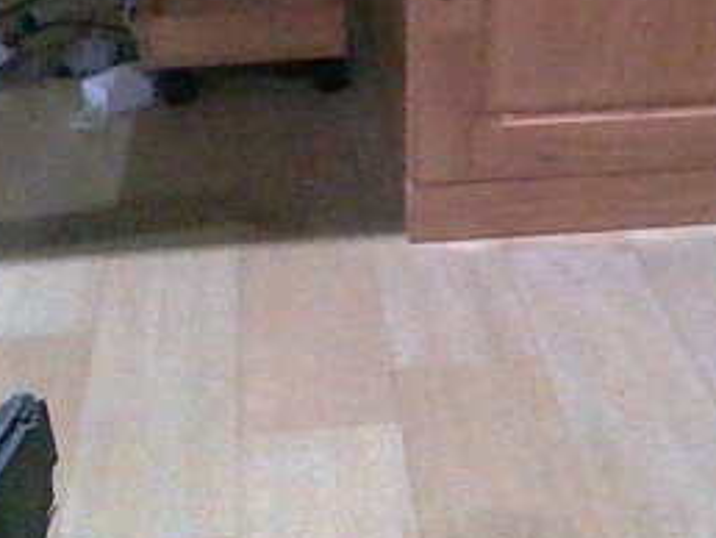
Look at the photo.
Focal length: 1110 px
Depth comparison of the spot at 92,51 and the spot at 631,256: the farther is the spot at 92,51.
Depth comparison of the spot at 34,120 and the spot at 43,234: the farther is the spot at 34,120.
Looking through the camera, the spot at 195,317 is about one hundred one centimetres away.
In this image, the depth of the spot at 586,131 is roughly one hundred six centimetres.
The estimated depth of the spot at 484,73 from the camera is one hundred two centimetres.
